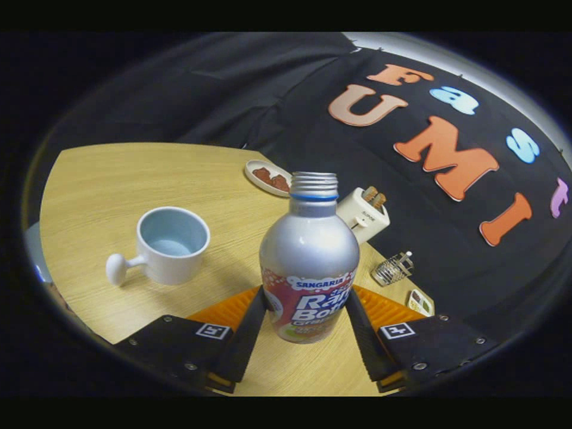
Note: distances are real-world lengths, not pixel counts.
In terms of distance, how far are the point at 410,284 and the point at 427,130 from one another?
0.77m

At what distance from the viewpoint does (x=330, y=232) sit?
0.10 m

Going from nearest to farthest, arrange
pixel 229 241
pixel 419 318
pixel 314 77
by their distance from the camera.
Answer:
pixel 419 318
pixel 229 241
pixel 314 77

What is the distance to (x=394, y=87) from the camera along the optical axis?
0.60 metres

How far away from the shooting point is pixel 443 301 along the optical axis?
55.7 cm

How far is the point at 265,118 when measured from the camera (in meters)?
0.96

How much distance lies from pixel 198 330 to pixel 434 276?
89.9cm

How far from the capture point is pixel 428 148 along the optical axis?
0.58 m

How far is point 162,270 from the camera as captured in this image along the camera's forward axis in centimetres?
16.5

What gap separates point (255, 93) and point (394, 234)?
1021 mm

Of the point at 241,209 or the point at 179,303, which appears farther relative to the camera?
the point at 241,209

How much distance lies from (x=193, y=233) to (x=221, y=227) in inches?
5.66

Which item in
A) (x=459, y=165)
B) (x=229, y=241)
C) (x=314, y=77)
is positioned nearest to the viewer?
(x=229, y=241)

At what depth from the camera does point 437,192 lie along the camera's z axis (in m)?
0.59

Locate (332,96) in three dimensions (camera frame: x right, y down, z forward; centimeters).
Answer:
(22.2, -70.9, 79.0)

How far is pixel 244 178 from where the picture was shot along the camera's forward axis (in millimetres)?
608

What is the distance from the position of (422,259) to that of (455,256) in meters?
0.16

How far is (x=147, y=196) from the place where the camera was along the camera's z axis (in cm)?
29.7

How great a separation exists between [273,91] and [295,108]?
16.9cm

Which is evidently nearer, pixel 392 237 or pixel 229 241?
pixel 229 241

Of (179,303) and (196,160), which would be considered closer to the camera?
(179,303)

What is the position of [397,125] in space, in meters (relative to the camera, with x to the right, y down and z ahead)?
(0.473, -0.454, 0.644)

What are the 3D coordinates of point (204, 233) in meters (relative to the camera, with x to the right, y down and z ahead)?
(-0.090, 0.024, 0.196)
